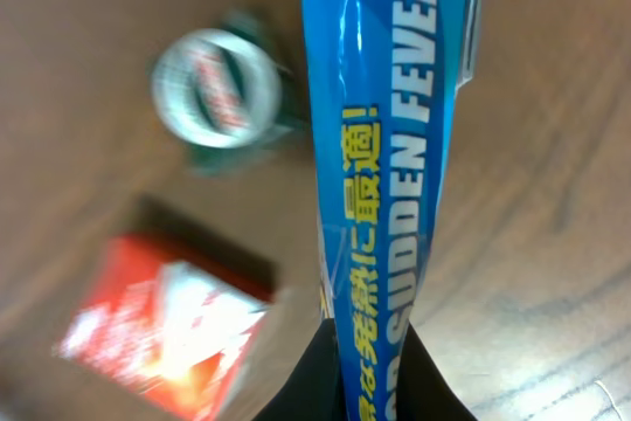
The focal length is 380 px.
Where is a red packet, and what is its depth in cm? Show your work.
Pixel: (165, 326)
Opposite edges: (96, 288), (245, 365)
Span in pixels = sqrt((245 - 96)**2 + (365 - 288)**2) = 168 px
True span ~ 8.9 cm
Depth = focal length * true span / span in pixels = 380 * 8.9 / 168 = 20.1 cm
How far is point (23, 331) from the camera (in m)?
0.247
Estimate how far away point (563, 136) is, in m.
0.197
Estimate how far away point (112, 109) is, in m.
0.234
